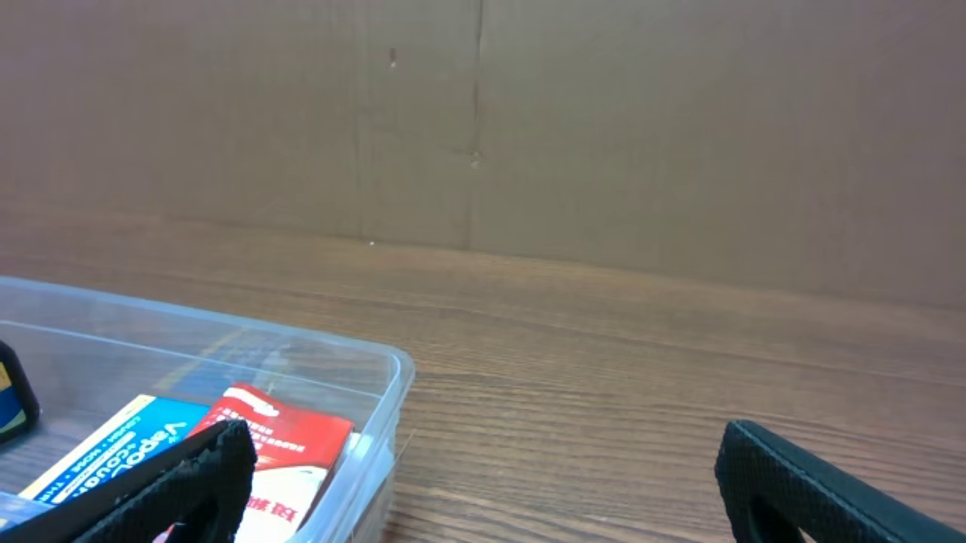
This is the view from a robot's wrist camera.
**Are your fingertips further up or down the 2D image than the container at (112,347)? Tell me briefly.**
In the 2D image, the fingertips appear further down.

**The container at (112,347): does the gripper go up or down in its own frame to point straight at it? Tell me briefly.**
Move the gripper down.

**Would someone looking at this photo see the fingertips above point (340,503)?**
Yes.

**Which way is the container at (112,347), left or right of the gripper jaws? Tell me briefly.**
That's left.

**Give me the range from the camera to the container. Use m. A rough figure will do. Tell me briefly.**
About 0.32 m from the camera.

